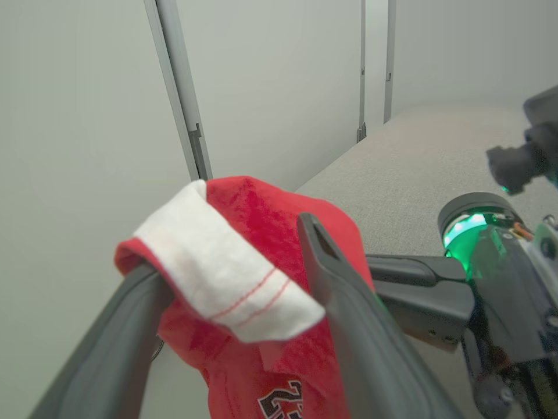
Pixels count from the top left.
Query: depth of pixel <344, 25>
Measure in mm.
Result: approx. 1188 mm
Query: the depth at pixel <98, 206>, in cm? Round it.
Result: approx. 50 cm
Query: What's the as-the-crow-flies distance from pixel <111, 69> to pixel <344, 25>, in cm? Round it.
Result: approx. 106 cm
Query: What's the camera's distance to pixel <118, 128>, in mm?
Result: approx. 508 mm
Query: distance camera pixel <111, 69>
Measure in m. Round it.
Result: approx. 0.48 m
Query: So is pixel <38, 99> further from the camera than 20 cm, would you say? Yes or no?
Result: yes
